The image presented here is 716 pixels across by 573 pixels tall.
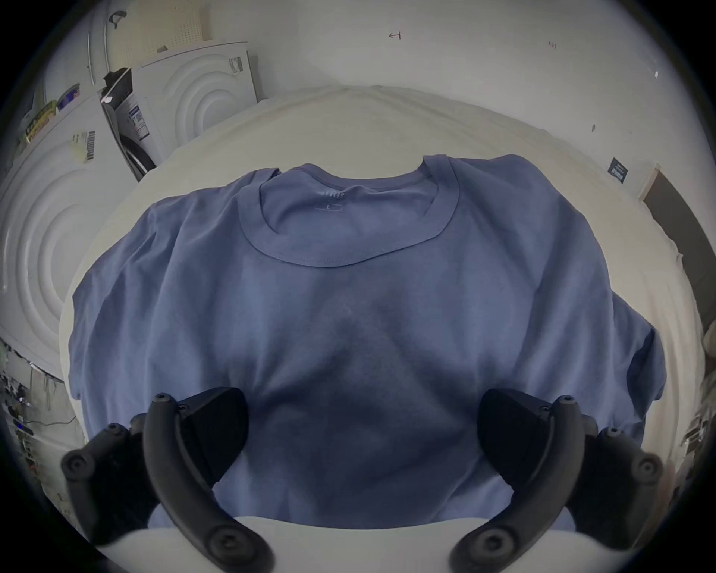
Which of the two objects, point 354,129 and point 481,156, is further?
point 354,129

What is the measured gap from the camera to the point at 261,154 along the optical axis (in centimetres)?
20.2

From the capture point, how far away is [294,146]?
0.206 meters

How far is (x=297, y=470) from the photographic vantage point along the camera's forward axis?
6.7 cm

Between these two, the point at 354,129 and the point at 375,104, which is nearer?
the point at 354,129

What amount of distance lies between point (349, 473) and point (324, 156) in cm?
24.2

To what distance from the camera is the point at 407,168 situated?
170 millimetres

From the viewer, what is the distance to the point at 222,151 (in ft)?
0.763

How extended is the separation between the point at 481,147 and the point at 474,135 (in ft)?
0.167

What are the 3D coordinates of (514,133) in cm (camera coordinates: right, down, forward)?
(35.0, -34.6, 30.7)

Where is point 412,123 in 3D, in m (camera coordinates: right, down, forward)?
(0.080, -0.244, 0.249)

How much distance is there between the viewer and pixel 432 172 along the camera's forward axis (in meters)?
0.141

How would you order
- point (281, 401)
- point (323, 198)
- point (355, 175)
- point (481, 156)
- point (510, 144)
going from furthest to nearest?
point (510, 144) → point (481, 156) → point (355, 175) → point (323, 198) → point (281, 401)

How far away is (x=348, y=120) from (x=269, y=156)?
0.145 metres

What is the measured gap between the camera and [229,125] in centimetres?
33.6

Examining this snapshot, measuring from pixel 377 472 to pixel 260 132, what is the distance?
408mm

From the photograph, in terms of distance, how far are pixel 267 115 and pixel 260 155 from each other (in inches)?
10.39

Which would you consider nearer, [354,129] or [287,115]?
[354,129]

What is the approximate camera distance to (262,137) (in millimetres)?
239

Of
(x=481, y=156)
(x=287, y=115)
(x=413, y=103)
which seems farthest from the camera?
(x=413, y=103)

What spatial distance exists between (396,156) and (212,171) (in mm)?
218

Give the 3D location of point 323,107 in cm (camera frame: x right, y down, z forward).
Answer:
(-7.1, -36.1, 32.2)

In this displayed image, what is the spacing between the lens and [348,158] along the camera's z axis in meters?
0.180
